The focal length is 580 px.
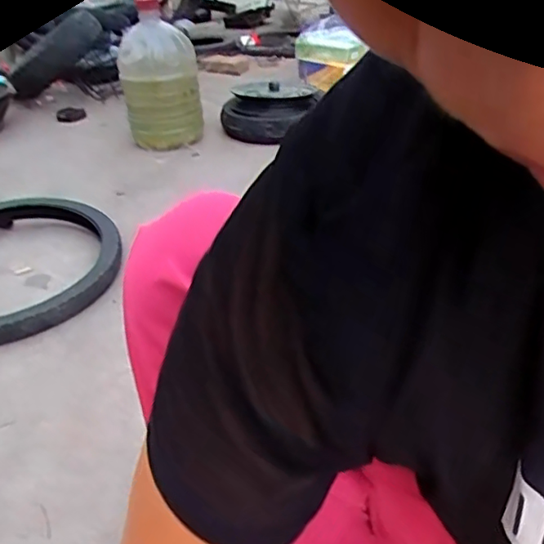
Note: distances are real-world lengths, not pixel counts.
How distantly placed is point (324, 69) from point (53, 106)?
1.18 meters

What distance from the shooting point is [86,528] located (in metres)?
0.71

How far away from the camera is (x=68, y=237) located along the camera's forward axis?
1.29 metres

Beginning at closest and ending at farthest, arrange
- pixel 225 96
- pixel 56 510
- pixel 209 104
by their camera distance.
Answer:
pixel 56 510 < pixel 209 104 < pixel 225 96

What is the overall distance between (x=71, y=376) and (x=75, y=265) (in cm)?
36.1

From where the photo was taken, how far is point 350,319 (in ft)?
0.63

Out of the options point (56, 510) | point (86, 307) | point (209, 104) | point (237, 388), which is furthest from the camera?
point (209, 104)

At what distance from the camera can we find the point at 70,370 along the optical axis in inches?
37.60

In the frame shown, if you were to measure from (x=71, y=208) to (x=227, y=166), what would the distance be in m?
0.56

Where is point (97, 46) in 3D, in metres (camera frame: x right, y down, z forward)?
(-0.733, -0.950, 2.456)

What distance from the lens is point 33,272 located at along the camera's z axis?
1.22m

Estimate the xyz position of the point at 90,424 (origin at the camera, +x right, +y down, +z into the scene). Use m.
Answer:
(-0.289, 0.242, 0.926)

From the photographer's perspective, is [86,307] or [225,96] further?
[225,96]

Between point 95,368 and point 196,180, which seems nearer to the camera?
point 95,368

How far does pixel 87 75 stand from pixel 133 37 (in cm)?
85.2

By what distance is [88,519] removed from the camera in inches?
28.32

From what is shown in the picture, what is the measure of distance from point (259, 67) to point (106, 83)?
0.66 meters

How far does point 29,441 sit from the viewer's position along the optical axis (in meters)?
0.87

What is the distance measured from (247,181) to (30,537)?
1.25 meters

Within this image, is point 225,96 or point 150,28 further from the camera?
point 225,96

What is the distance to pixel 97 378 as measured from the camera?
3.172ft

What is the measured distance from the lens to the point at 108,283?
1117 mm

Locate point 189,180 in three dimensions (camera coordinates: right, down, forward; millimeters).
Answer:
(-232, -257, 1646)
